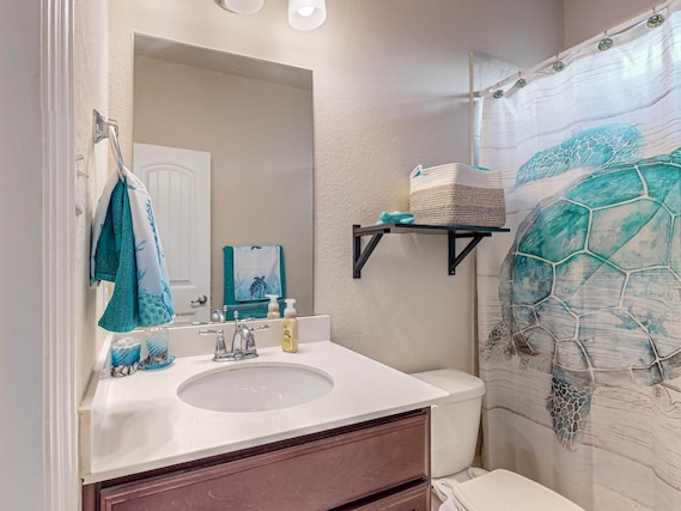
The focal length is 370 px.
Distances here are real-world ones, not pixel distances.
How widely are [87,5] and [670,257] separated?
161 centimetres

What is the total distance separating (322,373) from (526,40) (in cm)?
199

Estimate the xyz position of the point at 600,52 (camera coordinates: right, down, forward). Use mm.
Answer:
(944, -740, 1343)

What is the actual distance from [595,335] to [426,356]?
64 centimetres

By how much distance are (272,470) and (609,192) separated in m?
1.37

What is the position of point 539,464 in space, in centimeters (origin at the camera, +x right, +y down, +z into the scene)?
(81, 86, 151)

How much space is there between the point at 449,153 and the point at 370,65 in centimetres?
52

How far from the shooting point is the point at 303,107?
1394 mm

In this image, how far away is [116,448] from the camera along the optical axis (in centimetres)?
65

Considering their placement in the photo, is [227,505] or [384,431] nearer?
[227,505]

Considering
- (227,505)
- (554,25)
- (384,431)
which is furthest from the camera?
(554,25)

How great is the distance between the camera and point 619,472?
127cm

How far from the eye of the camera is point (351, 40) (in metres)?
1.49

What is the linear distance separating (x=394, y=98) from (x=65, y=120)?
1.41 m

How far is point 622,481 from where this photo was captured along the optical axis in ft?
4.14

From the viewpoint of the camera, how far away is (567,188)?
141 cm

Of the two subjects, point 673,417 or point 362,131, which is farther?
point 362,131

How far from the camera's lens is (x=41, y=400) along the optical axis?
0.33m

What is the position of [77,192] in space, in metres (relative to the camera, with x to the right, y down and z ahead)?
(-0.41, -0.10, 0.57)

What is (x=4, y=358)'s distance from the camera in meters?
0.30

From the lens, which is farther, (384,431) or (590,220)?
(590,220)

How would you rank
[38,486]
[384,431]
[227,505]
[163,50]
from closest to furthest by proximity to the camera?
[38,486], [227,505], [384,431], [163,50]

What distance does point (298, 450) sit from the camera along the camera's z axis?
2.42 ft
